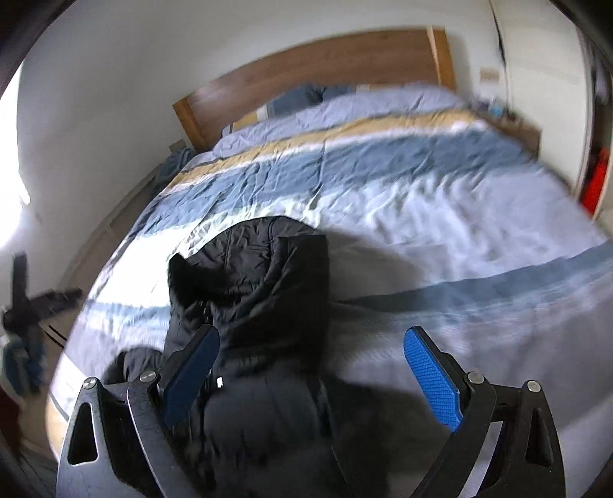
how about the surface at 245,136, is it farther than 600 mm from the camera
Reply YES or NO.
YES.
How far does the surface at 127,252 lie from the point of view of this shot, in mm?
Approximately 762 mm.
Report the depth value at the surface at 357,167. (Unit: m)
Approximately 0.622 m.
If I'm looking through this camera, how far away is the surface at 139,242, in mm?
Approximately 778 mm.
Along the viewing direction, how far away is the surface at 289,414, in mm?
Approximately 204 mm.
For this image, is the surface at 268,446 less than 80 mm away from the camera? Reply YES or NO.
NO.
